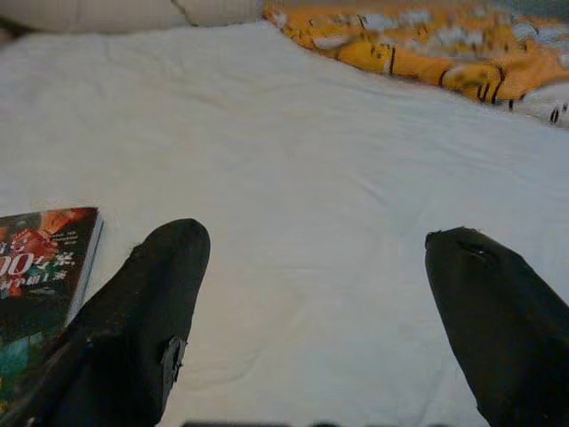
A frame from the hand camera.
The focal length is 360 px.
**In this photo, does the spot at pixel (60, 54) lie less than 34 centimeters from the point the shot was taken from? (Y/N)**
N.

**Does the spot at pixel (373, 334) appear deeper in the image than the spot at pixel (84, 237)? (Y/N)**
N.

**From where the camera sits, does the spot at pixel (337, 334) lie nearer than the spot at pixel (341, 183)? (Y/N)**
Y.

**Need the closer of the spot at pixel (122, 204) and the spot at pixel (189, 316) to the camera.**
The spot at pixel (189, 316), by the look of it.

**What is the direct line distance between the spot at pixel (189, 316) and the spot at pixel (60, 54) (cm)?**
Estimated: 92.5 centimeters.

